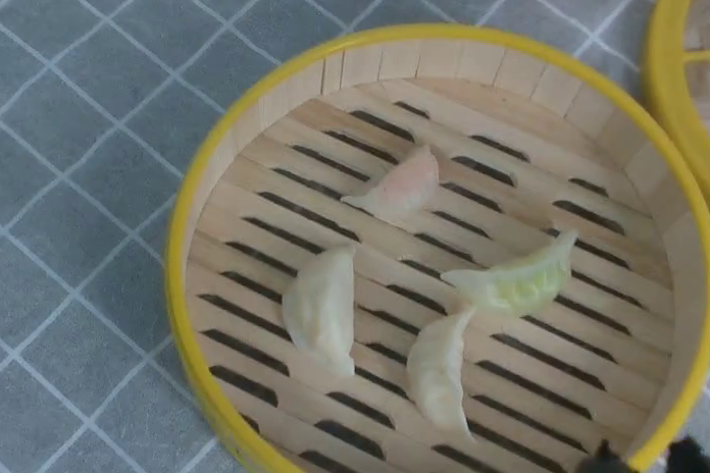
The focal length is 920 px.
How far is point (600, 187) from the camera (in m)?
0.42
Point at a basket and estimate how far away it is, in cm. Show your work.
Position in the image: (587, 370)
Opposite edges: (214, 428), (664, 135)
Apparent span = sqrt((664 - 214)^2 + (428 - 135)^2) = 537 px
Physical span: about 22.3 cm
Distance = focal length * physical span / apparent span = 920 * 22.3 / 537 = 38.2 cm
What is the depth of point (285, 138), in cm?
43.1
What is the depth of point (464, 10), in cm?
49.1
